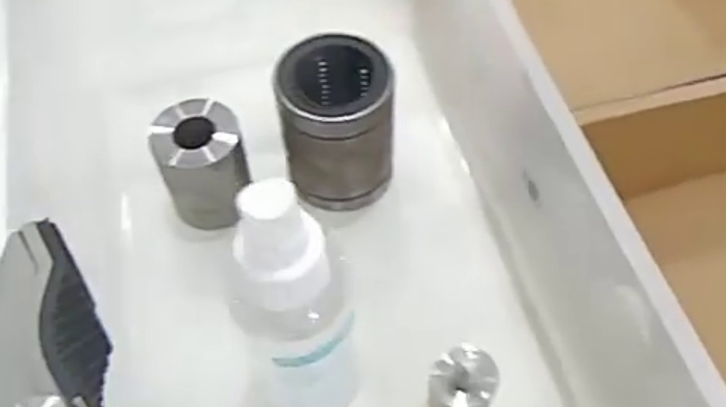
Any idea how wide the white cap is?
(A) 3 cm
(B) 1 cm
(A) 3 cm
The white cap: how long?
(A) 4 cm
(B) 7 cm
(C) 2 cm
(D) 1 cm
(A) 4 cm
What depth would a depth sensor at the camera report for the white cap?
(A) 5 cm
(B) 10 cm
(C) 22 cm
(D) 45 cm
(C) 22 cm
